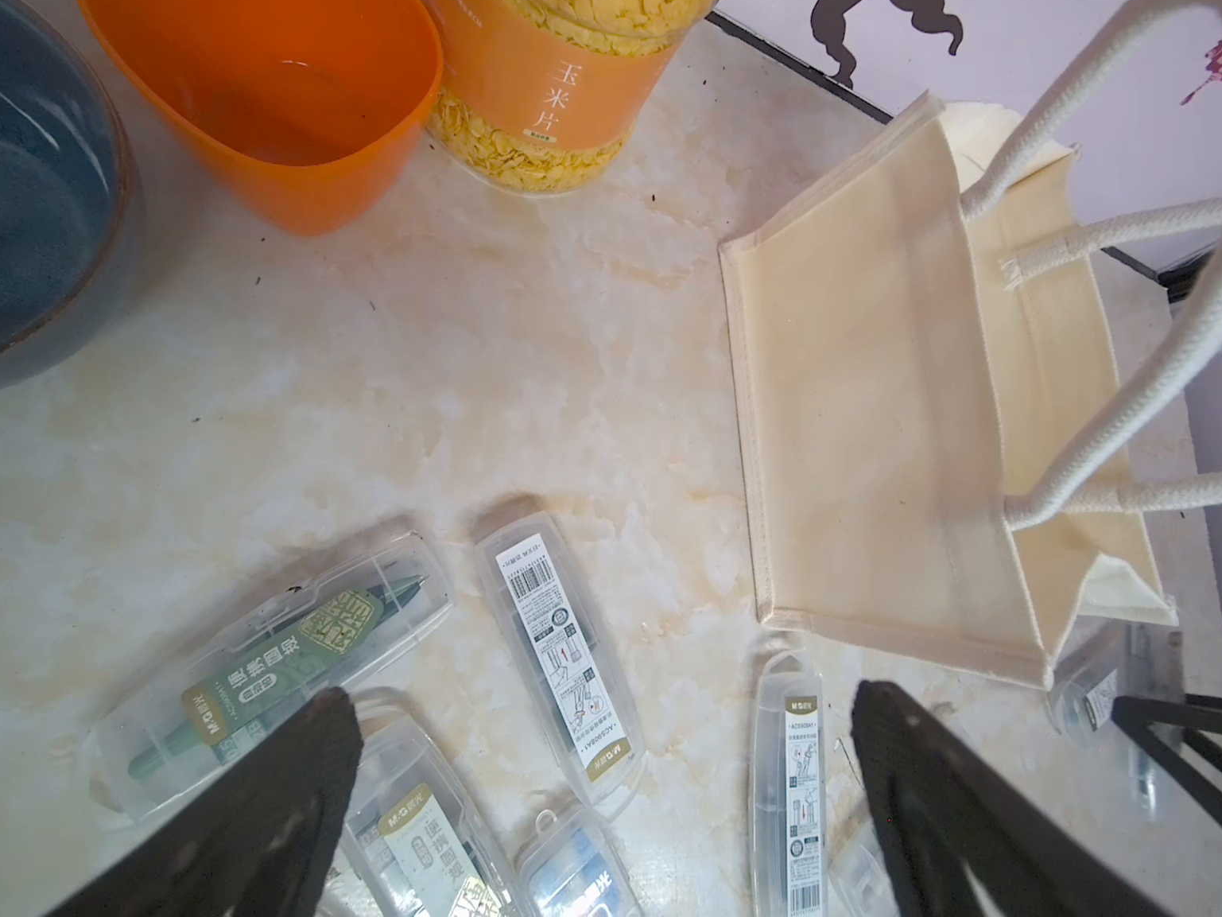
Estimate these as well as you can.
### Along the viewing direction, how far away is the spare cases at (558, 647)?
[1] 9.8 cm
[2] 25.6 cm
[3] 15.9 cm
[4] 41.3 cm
2

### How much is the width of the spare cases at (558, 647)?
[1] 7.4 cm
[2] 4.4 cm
2

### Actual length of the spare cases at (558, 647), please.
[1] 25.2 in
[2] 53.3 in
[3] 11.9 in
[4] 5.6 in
4

